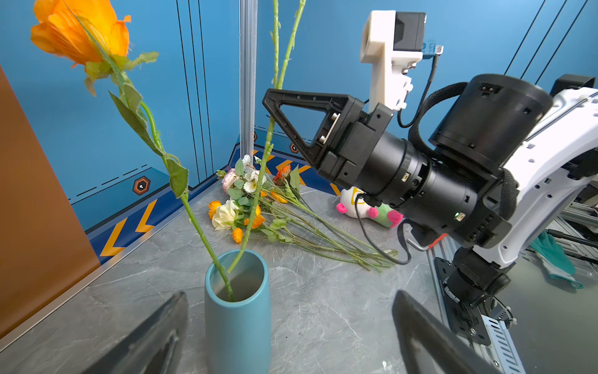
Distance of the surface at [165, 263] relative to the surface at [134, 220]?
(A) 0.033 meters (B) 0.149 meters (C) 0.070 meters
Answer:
B
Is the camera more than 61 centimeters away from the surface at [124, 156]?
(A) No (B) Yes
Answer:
A
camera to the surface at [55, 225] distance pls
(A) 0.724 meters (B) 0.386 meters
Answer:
B
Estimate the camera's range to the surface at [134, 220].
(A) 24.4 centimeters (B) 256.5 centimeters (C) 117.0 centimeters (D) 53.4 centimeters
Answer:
D
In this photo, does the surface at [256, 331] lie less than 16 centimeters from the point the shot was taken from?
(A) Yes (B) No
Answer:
B
